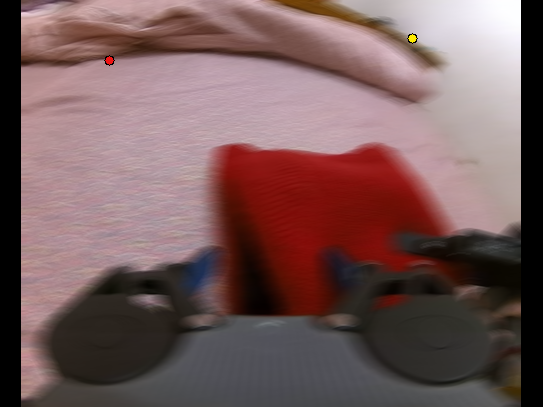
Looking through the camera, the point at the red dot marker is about 38.5 cm away.
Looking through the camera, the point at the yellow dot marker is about 166.4 cm away.
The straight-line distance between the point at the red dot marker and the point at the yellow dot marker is 259.3 cm.
